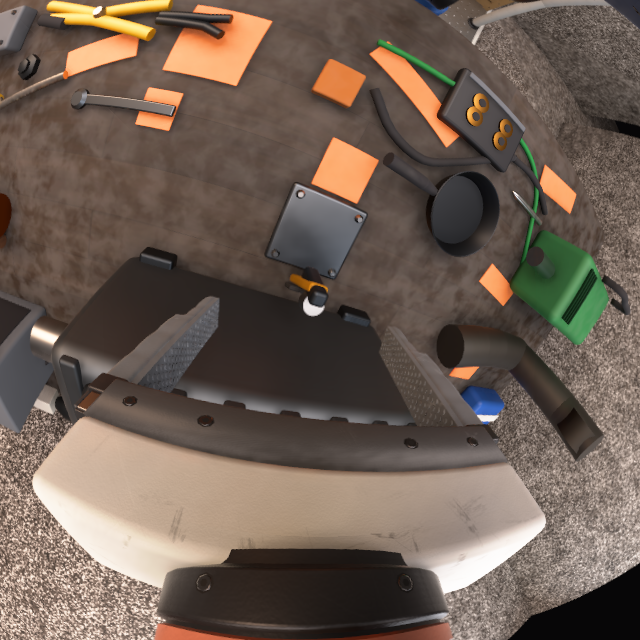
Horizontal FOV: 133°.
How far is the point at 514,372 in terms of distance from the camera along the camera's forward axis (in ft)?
2.02

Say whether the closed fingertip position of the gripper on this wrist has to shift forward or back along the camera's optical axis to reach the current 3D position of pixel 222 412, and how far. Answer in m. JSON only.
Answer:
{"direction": "back", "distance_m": 0.137}

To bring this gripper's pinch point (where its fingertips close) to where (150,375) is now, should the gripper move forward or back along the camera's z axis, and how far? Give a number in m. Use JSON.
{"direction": "back", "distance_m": 0.112}

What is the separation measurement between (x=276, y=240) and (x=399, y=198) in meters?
0.21

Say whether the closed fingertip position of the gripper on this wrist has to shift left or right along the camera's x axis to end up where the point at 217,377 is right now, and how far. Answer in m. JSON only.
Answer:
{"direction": "left", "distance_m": 0.089}

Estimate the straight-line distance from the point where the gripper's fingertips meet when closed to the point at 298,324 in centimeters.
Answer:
20.6

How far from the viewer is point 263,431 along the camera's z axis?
0.223 ft

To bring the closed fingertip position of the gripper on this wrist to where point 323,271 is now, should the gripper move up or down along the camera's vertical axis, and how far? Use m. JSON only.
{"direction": "up", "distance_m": 0.086}

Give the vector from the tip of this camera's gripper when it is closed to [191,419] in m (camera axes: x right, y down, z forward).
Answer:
(-0.021, 0.022, -0.143)

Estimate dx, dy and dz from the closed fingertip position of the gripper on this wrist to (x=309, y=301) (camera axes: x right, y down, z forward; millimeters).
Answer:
(1, -27, 126)

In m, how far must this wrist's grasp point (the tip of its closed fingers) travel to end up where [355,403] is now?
0.16

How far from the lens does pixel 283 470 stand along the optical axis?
0.185 feet

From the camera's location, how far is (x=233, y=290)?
0.41 m

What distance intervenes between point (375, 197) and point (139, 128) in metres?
0.39

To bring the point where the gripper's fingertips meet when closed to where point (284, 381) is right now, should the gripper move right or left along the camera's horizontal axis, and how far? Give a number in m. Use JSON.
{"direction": "left", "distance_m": 0.026}

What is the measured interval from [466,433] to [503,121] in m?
0.53

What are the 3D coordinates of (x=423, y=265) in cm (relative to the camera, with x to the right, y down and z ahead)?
(19.9, -10.5, 49.8)

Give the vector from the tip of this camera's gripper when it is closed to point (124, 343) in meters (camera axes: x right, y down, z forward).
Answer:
(-0.186, 0.019, 0.024)

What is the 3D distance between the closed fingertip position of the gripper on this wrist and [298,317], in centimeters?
22.4

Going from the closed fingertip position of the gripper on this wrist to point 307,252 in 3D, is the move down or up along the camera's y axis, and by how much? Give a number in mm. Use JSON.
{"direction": "up", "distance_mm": 112}
